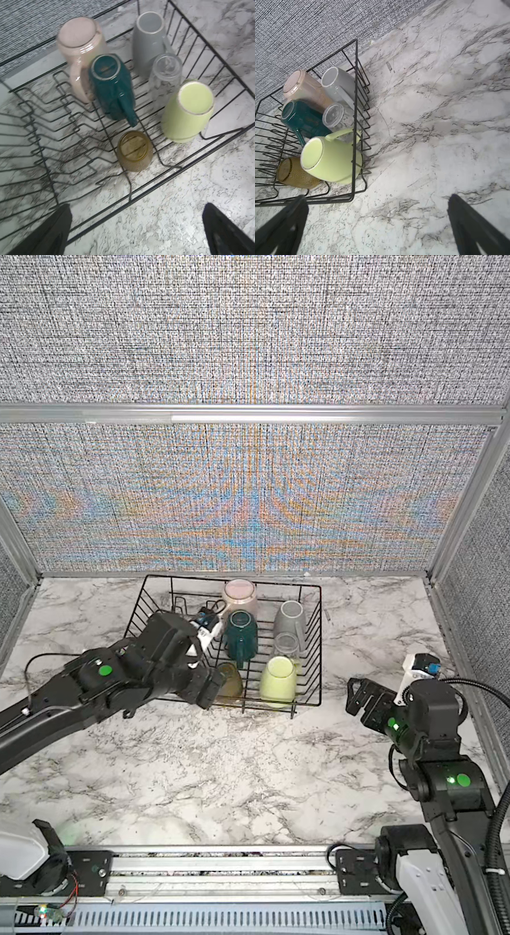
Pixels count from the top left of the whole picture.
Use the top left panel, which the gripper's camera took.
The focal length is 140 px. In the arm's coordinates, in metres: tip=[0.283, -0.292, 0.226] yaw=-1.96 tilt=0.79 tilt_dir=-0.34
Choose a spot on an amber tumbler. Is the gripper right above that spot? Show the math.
Amber tumbler: pixel (135, 152)
Where the gripper would land: (137, 196)
Offset right in the picture ≈ -0.003 m
Offset up in the picture ≈ 0.059 m
Picture right, in the arm's axes = (cos(yaw), sin(yaw)) = (cos(-1.96), sin(-1.96)) = (-0.379, -0.925)
Picture up, in the arm's axes = (-sin(yaw), cos(yaw)) = (0.925, -0.379)
Move = offset right · picture right + offset up · picture up = -0.003 · (-0.379, -0.925) + 0.059 · (0.925, -0.379) = (0.056, -0.020) m
Goal = tip + move = (0.283, -0.292) + (0.056, -0.020) = (0.339, -0.312) m
Length of the move = √(0.056² + (-0.020)²) = 0.059 m
Lined up (within 0.02 m)? 0.059 ≥ 0.02, so no
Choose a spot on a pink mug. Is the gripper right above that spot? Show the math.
Pink mug: pixel (80, 42)
Where the gripper would land: (137, 196)
Offset right in the picture ≈ -0.094 m
Offset up in the picture ≈ 0.229 m
Picture right, in the arm's axes = (cos(yaw), sin(yaw)) = (cos(-1.96), sin(-1.96)) = (-0.379, -0.925)
Picture up, in the arm's axes = (-sin(yaw), cos(yaw)) = (0.925, -0.379)
Move = offset right · picture right + offset up · picture up = -0.094 · (-0.379, -0.925) + 0.229 · (0.925, -0.379) = (0.247, 0.000) m
Goal = tip + move = (0.283, -0.292) + (0.247, 0.000) = (0.530, -0.292) m
Length of the move = √(0.247² + 0.000²) = 0.247 m
Lined up (within 0.02 m)? 0.247 ≥ 0.02, so no
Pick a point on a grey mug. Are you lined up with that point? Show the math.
Grey mug: pixel (148, 37)
Where the gripper would land: (137, 196)
Offset right in the picture ≈ 0.024 m
Offset up in the picture ≈ 0.253 m
Picture right, in the arm's axes = (cos(yaw), sin(yaw)) = (cos(-1.96), sin(-1.96)) = (-0.379, -0.925)
Picture up, in the arm's axes = (-sin(yaw), cos(yaw)) = (0.925, -0.379)
Move = offset right · picture right + offset up · picture up = 0.024 · (-0.379, -0.925) + 0.253 · (0.925, -0.379) = (0.225, -0.118) m
Goal = tip + move = (0.283, -0.292) + (0.225, -0.118) = (0.508, -0.410) m
Length of the move = √(0.225² + (-0.118)²) = 0.254 m
Lined up (within 0.02 m)? 0.254 ≥ 0.02, so no
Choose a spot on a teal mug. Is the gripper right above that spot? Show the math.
Teal mug: pixel (112, 88)
Where the gripper would land: (137, 196)
Offset right in the picture ≈ -0.038 m
Offset up in the picture ≈ 0.153 m
Picture right, in the arm's axes = (cos(yaw), sin(yaw)) = (cos(-1.96), sin(-1.96)) = (-0.379, -0.925)
Picture up, in the arm's axes = (-sin(yaw), cos(yaw)) = (0.925, -0.379)
Move = offset right · picture right + offset up · picture up = -0.038 · (-0.379, -0.925) + 0.153 · (0.925, -0.379) = (0.156, -0.023) m
Goal = tip + move = (0.283, -0.292) + (0.156, -0.023) = (0.439, -0.315) m
Length of the move = √(0.156² + (-0.023)²) = 0.158 m
Lined up (within 0.02 m)? 0.158 ≥ 0.02, so no
